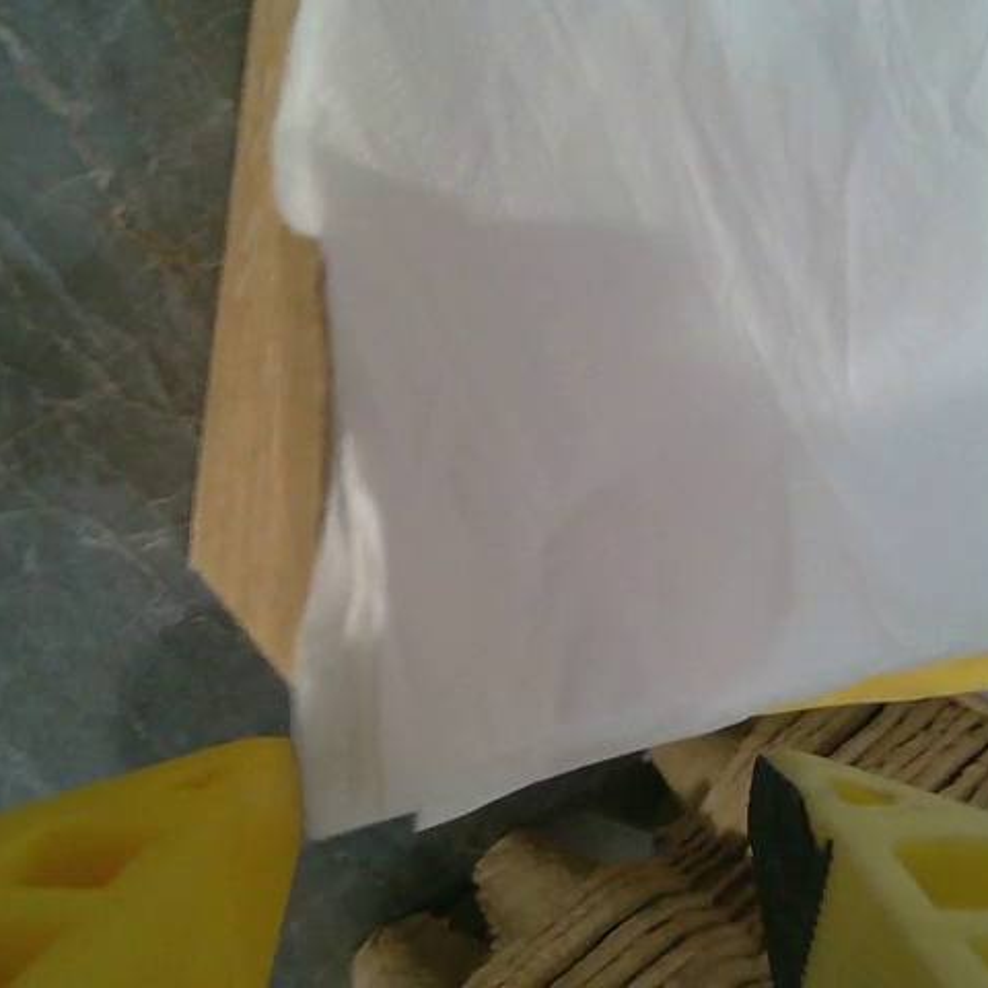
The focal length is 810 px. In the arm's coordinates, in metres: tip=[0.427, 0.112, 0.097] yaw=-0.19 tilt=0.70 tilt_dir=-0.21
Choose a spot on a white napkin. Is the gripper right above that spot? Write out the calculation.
White napkin: at (707, 278)
Spot straight below the gripper: (449, 730)
Error right in the image: about 0.075 m
Error up in the image: about 0.042 m
Image right, in the arm's axes = (cos(yaw), sin(yaw)) = (cos(-0.19), sin(-0.19)) = (0.982, -0.189)
Image up, in the arm's axes = (-sin(yaw), cos(yaw)) = (0.189, 0.982)
Move = error right * image right + error up * image up = 0.075 * (0.982, -0.189) + 0.042 * (0.189, 0.982) = (0.082, 0.027) m
Target = tip + move = (0.427, 0.112) + (0.082, 0.027) = (0.509, 0.139) m
Length of the move = sqrt(0.082^2 + 0.027^2) = 0.086 m
Lined up (within 0.02 m)? 0.086 >= 0.02, so no
